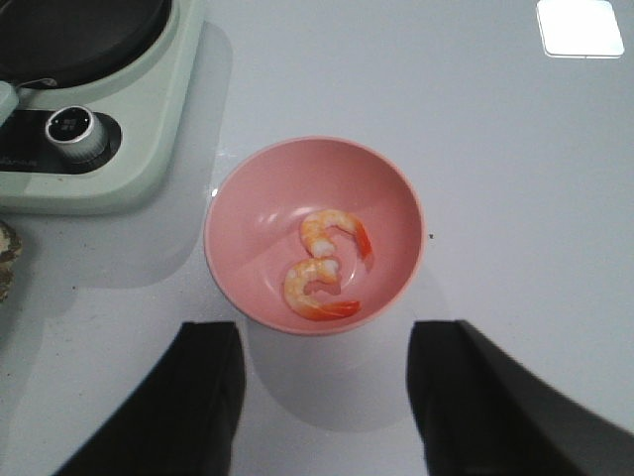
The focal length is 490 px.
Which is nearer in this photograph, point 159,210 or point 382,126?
point 159,210

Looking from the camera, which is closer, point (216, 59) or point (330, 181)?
point (330, 181)

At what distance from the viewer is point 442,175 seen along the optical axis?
0.380 meters

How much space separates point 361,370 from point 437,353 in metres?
0.225

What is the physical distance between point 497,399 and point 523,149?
0.343m

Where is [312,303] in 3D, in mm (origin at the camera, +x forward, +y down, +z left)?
(320, 51, 1)

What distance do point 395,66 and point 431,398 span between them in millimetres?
386

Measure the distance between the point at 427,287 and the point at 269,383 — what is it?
0.124 m

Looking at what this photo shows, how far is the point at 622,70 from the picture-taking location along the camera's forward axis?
1.383 feet

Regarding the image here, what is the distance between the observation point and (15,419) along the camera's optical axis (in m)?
0.309

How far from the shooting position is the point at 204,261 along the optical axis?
1.167 feet

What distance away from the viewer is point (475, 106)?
0.410 meters

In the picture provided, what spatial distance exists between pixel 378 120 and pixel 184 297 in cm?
21.0

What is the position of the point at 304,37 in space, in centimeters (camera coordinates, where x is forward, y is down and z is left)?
(45.7, -17.6, 0.9)

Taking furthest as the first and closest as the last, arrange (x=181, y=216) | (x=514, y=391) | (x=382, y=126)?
(x=382, y=126)
(x=181, y=216)
(x=514, y=391)

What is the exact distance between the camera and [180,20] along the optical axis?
389 mm

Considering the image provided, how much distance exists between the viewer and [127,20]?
38.0 centimetres

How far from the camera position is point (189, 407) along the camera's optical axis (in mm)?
83

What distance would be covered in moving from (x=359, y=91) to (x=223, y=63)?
0.127m

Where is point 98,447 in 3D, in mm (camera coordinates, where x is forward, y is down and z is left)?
(75, 34, 33)

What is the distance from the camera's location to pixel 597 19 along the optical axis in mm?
452

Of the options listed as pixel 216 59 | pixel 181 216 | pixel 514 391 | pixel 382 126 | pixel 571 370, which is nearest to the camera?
pixel 514 391

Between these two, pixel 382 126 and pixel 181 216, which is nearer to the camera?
pixel 181 216
